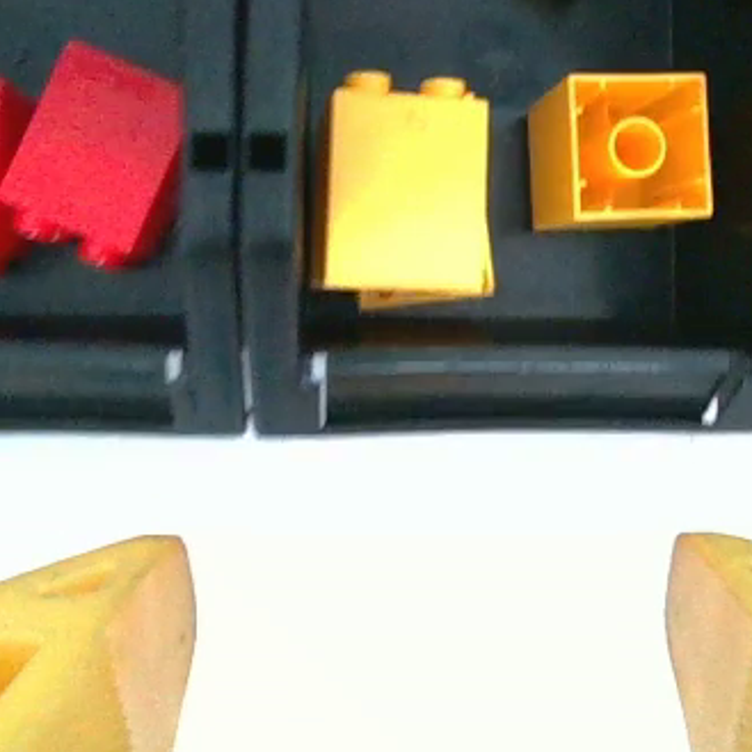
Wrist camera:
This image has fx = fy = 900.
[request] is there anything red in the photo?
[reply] yes, there is
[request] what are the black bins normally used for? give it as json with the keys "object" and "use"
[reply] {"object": "black bin", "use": "storing and sorting small items"}
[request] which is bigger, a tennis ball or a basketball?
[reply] a basketball
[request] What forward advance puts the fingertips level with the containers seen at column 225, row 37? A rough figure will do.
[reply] approx. 0.09 m
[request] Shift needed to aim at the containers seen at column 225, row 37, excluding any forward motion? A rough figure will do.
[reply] left 0.03 m / up 0.04 m
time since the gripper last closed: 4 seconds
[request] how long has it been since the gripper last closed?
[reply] it's been 4 seconds since the gripper last closed.
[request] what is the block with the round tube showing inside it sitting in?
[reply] a black bin
